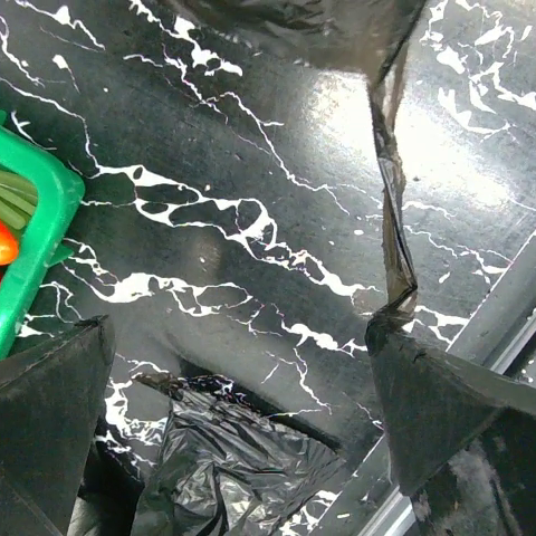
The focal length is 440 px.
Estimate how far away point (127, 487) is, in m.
0.282
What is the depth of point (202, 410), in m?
0.247
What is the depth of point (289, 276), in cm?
24.2
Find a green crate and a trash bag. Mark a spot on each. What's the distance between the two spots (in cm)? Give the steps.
Green crate: at (59, 187), depth ≈ 17.2 cm
Trash bag: at (236, 471), depth ≈ 26.6 cm
Gap across the image ≈ 17.1 cm
Depth gap = 26.6 − 17.2 = 9.4 cm
Straight-line distance = √(gap across the image² + depth gap²) = √(17.1² + 9.4²) = 19.5 cm
